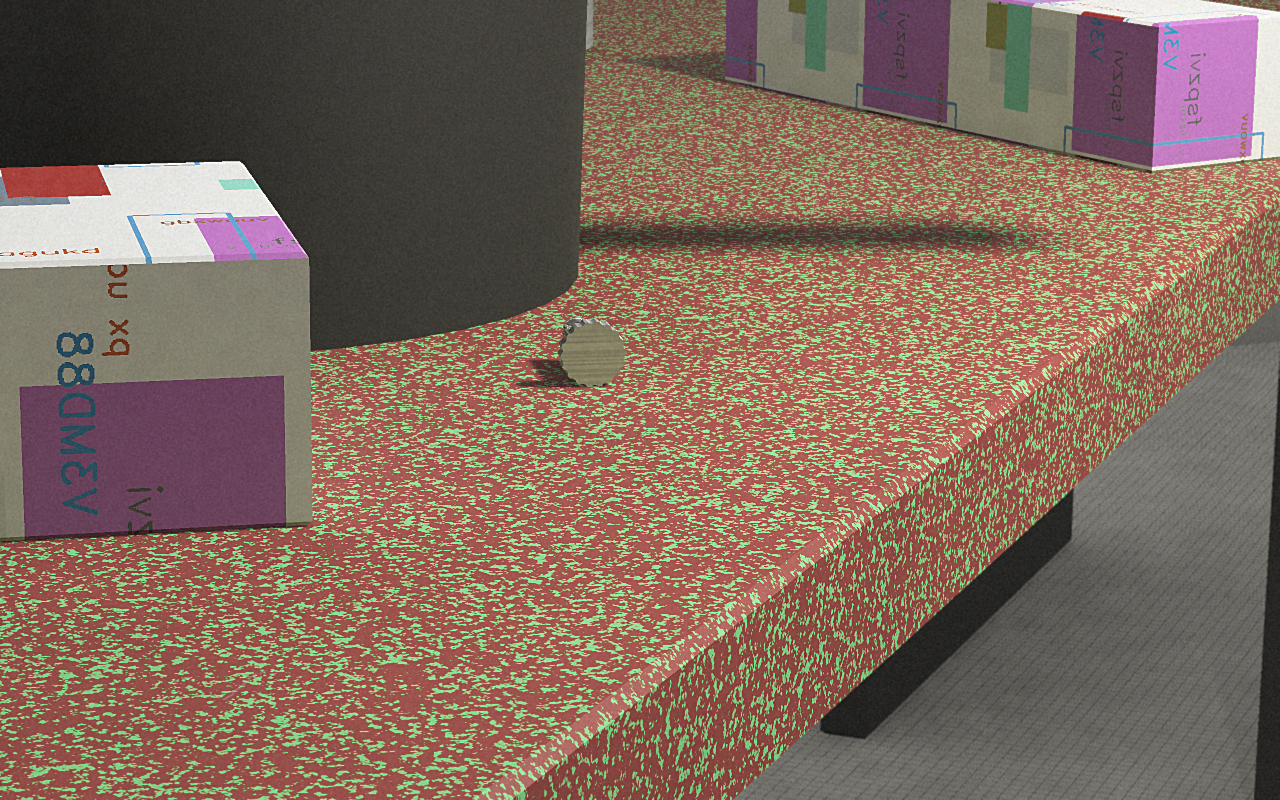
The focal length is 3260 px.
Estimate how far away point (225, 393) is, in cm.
48.8
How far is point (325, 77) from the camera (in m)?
0.600
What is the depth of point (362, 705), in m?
0.415
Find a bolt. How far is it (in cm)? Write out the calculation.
Position in the image: (591, 351)
Edges: (558, 352), (626, 352)
Apparent size = 626 - 558 = 68 px
True size: about 1.2 cm
Depth = focal length * true size / apparent size = 3260 * 1.2 / 68 = 57.5 cm
